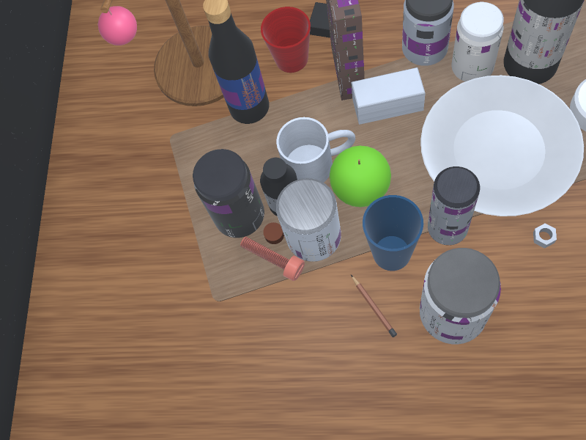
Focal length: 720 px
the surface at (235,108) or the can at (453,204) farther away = surface at (235,108)
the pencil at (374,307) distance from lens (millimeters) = 924
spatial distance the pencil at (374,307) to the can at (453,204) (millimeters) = 180
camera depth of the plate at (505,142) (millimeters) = 990
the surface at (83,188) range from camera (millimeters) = 1048
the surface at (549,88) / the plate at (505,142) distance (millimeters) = 110
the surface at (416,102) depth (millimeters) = 1002
